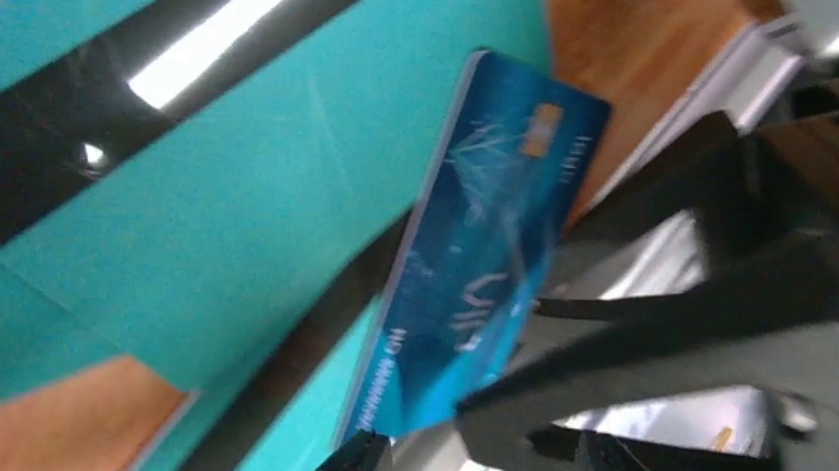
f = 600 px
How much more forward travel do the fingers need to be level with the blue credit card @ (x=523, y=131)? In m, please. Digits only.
0.045
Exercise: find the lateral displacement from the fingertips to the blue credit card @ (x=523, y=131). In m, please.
0.007 to the right
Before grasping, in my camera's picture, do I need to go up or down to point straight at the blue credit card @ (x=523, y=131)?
up
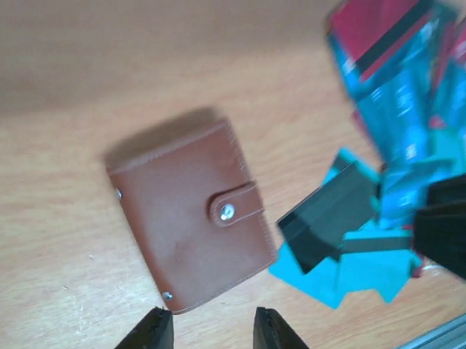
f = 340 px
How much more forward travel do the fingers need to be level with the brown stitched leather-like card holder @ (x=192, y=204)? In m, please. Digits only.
0.117
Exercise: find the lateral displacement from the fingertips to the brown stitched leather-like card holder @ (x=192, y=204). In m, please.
0.014 to the left
